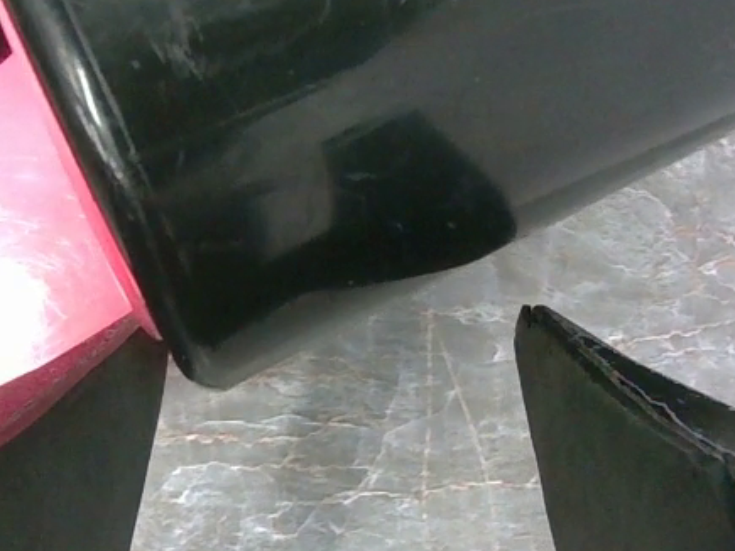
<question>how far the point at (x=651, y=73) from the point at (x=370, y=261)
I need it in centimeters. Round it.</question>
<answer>About 5 centimeters, straight-line.</answer>
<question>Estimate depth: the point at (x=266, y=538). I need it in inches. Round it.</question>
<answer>The camera is 9 inches from the point at (x=266, y=538).</answer>
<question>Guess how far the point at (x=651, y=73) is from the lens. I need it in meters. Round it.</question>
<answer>Looks like 0.11 meters.</answer>
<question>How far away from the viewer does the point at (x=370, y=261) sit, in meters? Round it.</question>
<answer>Roughly 0.11 meters.</answer>
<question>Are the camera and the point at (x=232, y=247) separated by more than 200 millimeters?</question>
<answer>nope</answer>
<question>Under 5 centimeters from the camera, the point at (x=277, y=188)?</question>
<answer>nope</answer>
